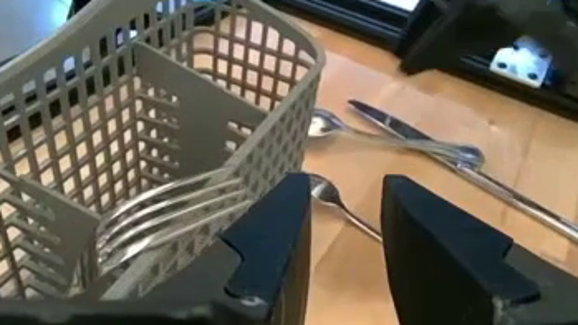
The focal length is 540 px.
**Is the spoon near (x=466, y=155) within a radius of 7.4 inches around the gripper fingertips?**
No

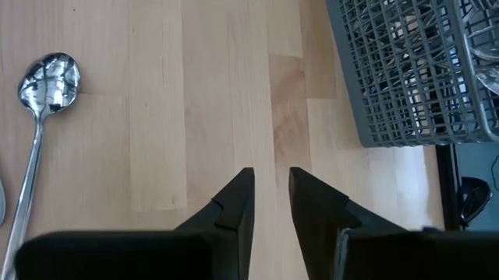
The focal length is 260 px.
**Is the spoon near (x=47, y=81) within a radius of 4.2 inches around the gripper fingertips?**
No

